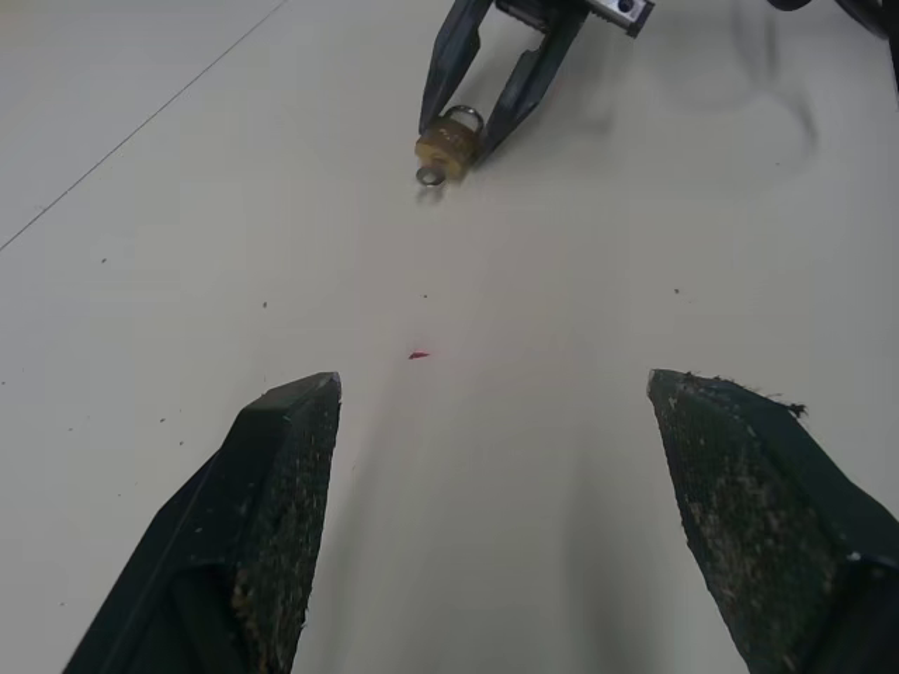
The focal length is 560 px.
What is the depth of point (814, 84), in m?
0.257
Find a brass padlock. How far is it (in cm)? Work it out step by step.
Position in the image: (447, 143)
Endpoints: (449, 108), (449, 179)
Apparent span = 179 - 108 = 71 px
Physical span: about 3.1 cm
Distance = focal length * physical span / apparent span = 560 * 3.1 / 71 = 24.5 cm
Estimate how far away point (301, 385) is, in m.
0.096
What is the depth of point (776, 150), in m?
0.235
